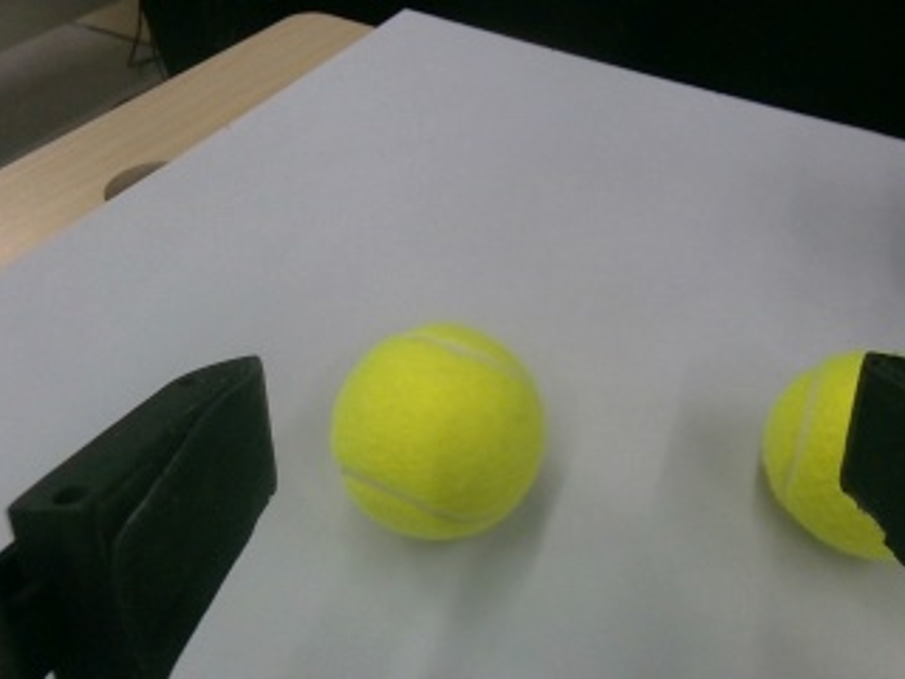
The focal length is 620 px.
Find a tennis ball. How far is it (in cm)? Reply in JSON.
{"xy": [439, 417], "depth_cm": 16.7}
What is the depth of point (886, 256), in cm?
32.1
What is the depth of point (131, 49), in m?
1.622
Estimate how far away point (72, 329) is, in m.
0.251
